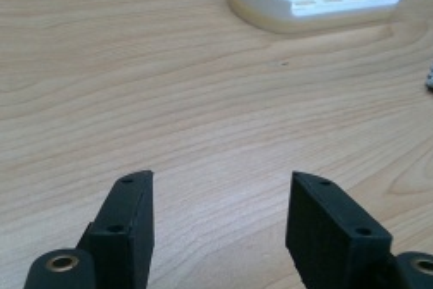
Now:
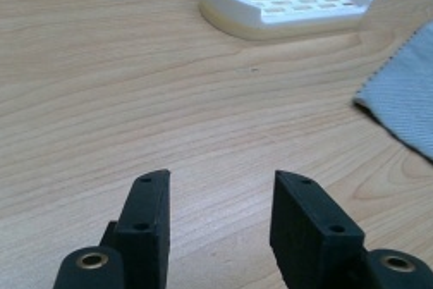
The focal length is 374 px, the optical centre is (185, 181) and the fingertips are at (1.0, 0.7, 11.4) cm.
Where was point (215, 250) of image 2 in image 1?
[251, 243]
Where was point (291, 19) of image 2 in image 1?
[321, 12]
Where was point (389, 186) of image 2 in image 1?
[425, 181]
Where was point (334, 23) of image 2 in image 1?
[366, 14]
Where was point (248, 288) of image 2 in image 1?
[285, 281]
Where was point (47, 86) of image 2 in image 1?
[82, 81]
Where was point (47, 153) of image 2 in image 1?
[84, 147]
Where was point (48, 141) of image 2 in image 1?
[85, 135]
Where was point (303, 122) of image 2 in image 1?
[336, 116]
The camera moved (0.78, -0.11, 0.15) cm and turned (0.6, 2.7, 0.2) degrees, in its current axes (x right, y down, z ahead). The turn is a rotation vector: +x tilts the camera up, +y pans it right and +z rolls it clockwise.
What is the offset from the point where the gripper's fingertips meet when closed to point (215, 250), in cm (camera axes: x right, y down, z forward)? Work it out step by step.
Same point in image 1: (251, 243)
Lens distortion: small
Without the rotation = (251, 243) rotated by (-0.6, -2.7, -0.2) degrees = (233, 246)
Disparity in x = 233 − 215 = 18 px
Pixels from centre = 233 − 185 = 48 px
Depth = (focal length × move right − pixels from centre × move ahead) / disparity = (374 × 0.78 − 48 × 0.15) / 18 = (291.72 − 7.2) / 18 = 284.52 / 18 = 15.8 cm
Right of the camera = (x − centre x) × depth / focal length = (215 − 185) × 15.8 / 374 = 1.3 cm
Down from the camera = (y − centre y) × depth / focal length = (250 − 181) × 15.8 / 374 = 2.9 cm
From the fingertips = (right, down, depth) − fingertips = (1.3, 2.9, 15.8) − (1.0, 0.7, 11.4) = (0.3, 2.2, 4.4) cm
Between the fingers? no
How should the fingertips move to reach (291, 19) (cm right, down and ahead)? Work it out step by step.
Same point in image 1: (321, 12)
Lens distortion: small
Without the rotation = (321, 12) rotated by (-0.6, -2.7, -0.2) degrees = (300, 19)
Disparity in x = 300 − 291 = 9 px, too small to triangulate
Depth by eye ≈ 27.9 cm
Right of the camera = (x − centre x) × depth / focal length = (291 − 185) × 27.9 / 374 = 7.9 cm
Down from the camera = (y − centre y) × depth / focal length = (19 − 181) × 27.9 / 374 = -12.1 cm
From the fingertips = (right, down, depth) − fingertips = (7.9, -12.1, 27.9) − (1.0, 0.7, 11.4) = (6.9, -12.8, 16.5) cm
Between the fingers? no
